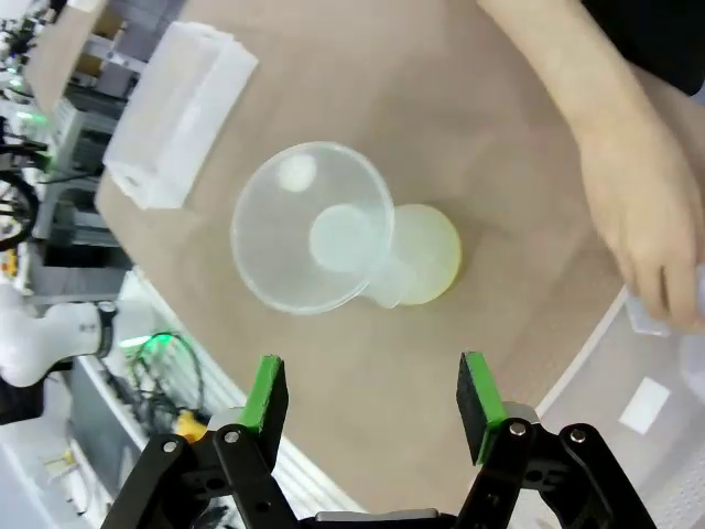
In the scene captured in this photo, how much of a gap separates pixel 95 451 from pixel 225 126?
3.231 ft

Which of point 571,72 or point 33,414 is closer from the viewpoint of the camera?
point 571,72

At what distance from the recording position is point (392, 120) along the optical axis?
445mm

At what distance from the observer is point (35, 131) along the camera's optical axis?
1.573 m

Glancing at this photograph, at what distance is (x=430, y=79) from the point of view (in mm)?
424

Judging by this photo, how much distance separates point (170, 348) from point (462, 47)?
79.4 cm

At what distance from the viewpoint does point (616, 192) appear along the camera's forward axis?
0.233 meters

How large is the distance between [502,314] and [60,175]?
177.4 centimetres

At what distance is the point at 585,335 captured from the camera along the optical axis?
34.1 cm

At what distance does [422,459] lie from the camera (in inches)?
16.09

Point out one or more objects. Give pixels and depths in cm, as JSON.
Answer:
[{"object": "yellow solutions", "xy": [429, 261], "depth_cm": 36.3}, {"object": "funnel", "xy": [311, 226], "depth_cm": 28.1}]

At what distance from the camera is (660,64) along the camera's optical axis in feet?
0.973

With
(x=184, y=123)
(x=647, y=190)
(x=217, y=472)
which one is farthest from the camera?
(x=184, y=123)

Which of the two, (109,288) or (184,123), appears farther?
(109,288)

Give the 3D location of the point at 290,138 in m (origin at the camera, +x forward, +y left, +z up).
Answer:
(0.511, 0.087, 0.175)

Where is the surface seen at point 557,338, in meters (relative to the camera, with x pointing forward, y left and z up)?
(0.354, -0.198, -0.068)

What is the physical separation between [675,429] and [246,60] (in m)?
0.719

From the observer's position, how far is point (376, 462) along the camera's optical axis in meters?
0.433
